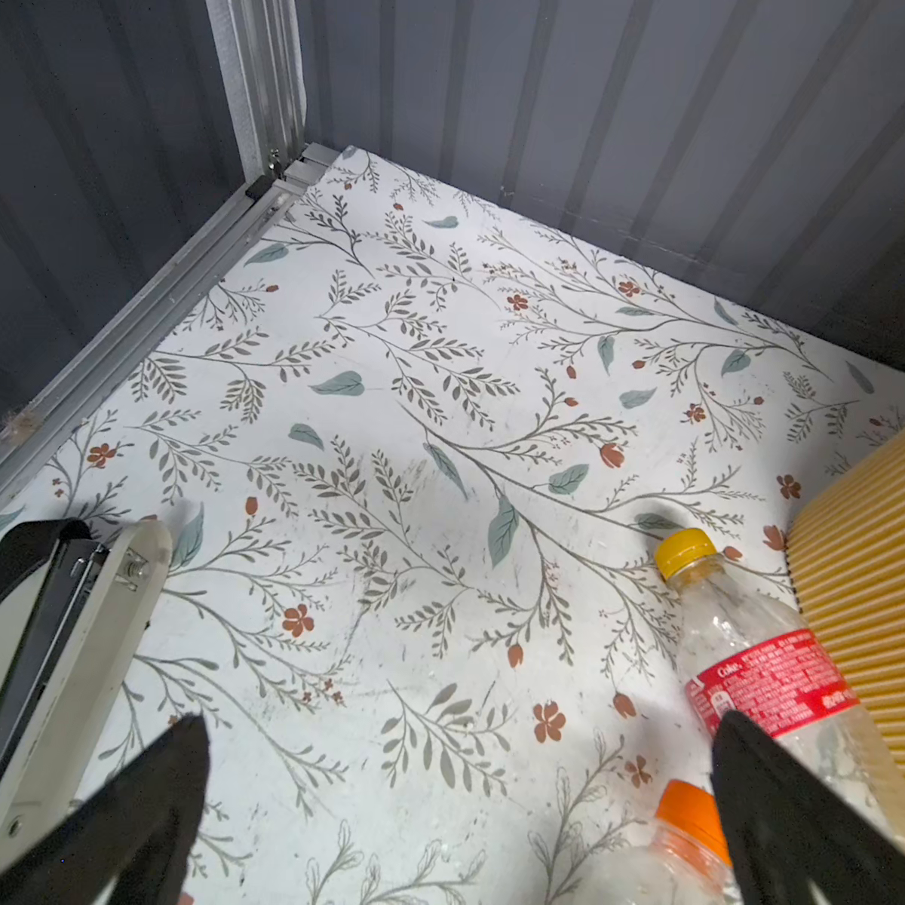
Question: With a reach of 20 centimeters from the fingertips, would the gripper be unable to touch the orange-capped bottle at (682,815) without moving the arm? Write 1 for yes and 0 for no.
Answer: 0

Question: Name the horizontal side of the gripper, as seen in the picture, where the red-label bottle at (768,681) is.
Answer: Right.

